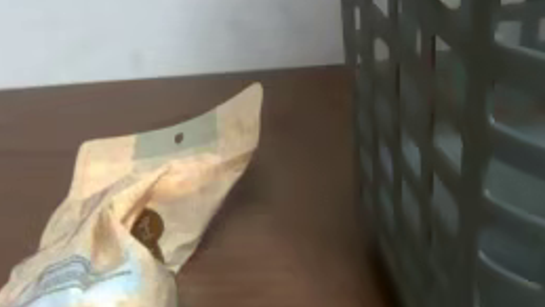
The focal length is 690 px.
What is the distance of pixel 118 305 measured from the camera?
11.44 inches

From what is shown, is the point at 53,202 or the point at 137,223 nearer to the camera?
the point at 137,223

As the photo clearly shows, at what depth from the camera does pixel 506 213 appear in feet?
0.667

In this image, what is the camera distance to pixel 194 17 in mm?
608

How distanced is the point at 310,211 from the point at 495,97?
0.248 metres

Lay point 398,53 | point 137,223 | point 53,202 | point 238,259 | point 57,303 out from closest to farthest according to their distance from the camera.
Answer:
point 398,53 → point 57,303 → point 137,223 → point 238,259 → point 53,202

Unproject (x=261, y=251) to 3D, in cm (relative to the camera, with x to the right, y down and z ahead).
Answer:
(-0.8, 5.8, 40.5)

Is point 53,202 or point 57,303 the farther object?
point 53,202

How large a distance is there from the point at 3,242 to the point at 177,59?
271mm

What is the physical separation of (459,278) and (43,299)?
178 millimetres

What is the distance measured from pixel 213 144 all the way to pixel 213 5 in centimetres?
22.6

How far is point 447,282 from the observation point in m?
0.255

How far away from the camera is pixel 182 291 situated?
0.372 metres

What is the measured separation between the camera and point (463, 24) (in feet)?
0.619

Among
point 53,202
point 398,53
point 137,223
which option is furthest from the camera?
point 53,202

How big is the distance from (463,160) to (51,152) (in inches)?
14.94

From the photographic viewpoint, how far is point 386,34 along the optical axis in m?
0.262

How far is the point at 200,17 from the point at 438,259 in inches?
15.79

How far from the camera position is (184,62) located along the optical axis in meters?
0.628

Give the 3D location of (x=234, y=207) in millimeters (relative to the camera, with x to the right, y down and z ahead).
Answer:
(-26, 35, 446)

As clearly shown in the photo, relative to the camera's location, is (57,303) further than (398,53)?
Yes

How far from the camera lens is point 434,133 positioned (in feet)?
0.764

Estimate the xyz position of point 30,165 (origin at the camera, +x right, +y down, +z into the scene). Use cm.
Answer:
(-18.3, 0.8, 49.7)
